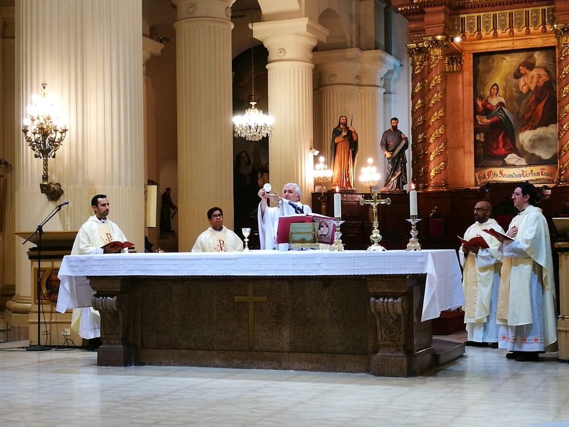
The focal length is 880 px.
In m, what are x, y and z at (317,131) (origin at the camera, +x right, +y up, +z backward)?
(0.85, 2.15, -23.02)

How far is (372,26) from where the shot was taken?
73.2ft

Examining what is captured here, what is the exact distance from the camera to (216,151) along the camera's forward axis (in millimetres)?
15159

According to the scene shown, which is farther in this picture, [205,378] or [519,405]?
[205,378]

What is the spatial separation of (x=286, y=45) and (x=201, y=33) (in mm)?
3219

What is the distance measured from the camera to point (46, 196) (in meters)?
10.2

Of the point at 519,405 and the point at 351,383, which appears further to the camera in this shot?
the point at 351,383

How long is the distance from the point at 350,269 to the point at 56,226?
13.7 ft

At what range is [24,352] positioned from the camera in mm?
9934

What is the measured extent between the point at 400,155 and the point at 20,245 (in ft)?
34.3

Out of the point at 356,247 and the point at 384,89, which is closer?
the point at 356,247

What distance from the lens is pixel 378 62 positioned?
22327 millimetres

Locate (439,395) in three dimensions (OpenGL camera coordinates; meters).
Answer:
(1.17, -1.38, -6.65)

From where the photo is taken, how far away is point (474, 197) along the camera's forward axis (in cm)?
1837

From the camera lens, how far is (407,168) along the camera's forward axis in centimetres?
2257

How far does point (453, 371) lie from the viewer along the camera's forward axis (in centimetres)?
799

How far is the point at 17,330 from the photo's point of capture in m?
11.4

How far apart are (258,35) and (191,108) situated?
3542 mm

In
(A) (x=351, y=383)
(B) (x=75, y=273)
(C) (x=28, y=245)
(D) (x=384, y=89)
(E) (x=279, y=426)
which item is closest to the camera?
(E) (x=279, y=426)

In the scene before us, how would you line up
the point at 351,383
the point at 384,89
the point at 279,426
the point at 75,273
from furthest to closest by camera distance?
1. the point at 384,89
2. the point at 75,273
3. the point at 351,383
4. the point at 279,426

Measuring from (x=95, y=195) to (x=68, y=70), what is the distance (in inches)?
59.0

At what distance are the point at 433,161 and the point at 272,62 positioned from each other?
3.98 meters

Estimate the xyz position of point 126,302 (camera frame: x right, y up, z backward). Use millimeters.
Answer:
(-1546, -874, -8580)
